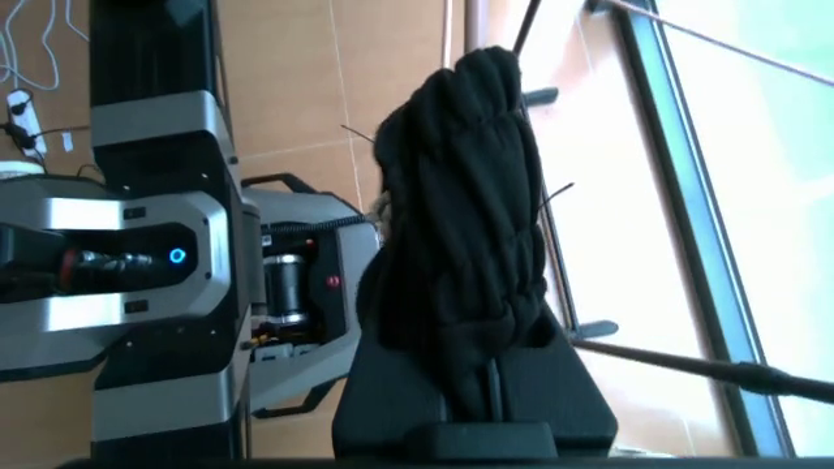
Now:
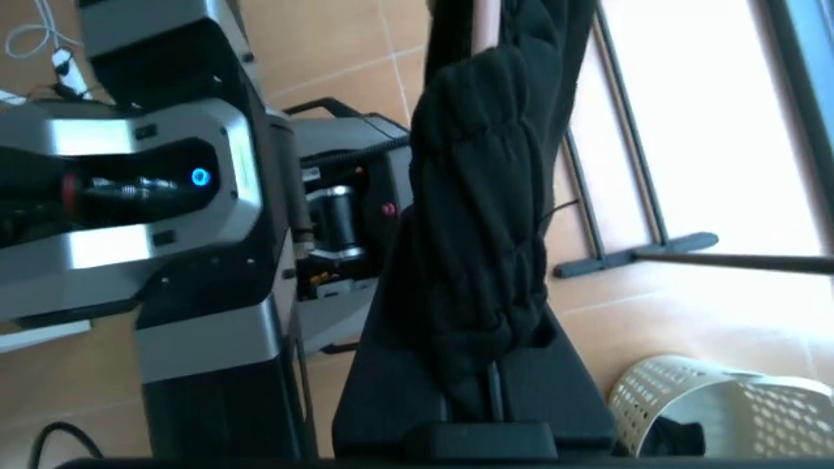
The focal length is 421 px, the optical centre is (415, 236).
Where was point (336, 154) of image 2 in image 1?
[290, 225]
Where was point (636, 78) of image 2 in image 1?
[556, 183]
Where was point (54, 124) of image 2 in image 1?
[52, 201]
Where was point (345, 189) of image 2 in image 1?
[294, 258]
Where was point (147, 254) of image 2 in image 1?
[118, 320]
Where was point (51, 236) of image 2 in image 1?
[32, 300]
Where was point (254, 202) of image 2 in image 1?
[225, 282]
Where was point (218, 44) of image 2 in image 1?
[210, 149]
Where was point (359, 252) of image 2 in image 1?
[300, 318]
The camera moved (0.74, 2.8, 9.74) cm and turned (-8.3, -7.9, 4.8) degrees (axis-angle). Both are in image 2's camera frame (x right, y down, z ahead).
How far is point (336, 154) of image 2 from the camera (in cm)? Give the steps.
Match in image 1: (290, 225)
Lens distortion: small
Corrected for the turn = (290, 225) rotated by (8.3, 7.9, -4.8) degrees = (347, 173)
Disparity in y = 173 − 154 = 19 px
Pixels from centre = 173 − 236 = -63 px
Depth = (focal length × move down − pixels from centre × move ahead) / disparity = (421 × 2.8 − (-63) × 9.74) / 19 = (1178.8 − (-613.62)) / 19 = 1792.42 / 19 = 94.3 cm
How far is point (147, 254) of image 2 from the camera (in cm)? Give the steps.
Match in image 1: (118, 320)
Lens distortion: small
Corrected for the turn = (118, 320) rotated by (8.3, 7.9, -4.8) degrees = (207, 274)
Disparity in x = 207 − 147 = 60 px
Pixels from centre = 207 − 415 = -208 px
Depth = (focal length × move right − pixels from centre × move ahead) / disparity = (421 × 0.74 − (-208) × 9.74) / 60 = (311.54 − (-2025.92)) / 60 = 2337.46 / 60 = 39.0 cm
